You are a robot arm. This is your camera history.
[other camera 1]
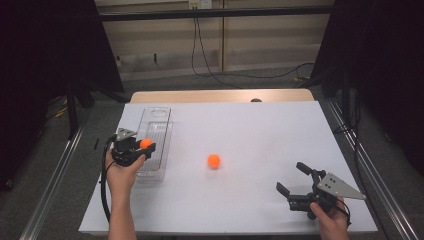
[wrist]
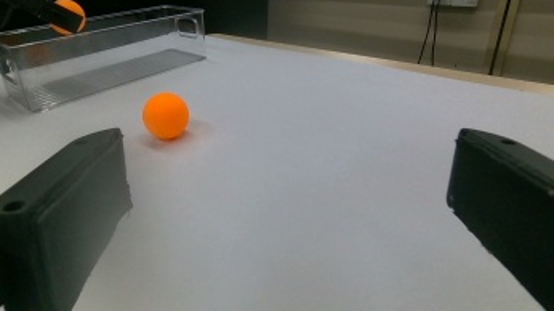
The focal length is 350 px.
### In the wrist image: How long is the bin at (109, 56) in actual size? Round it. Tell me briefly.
The actual length of the bin at (109, 56) is close to 0.25 m.

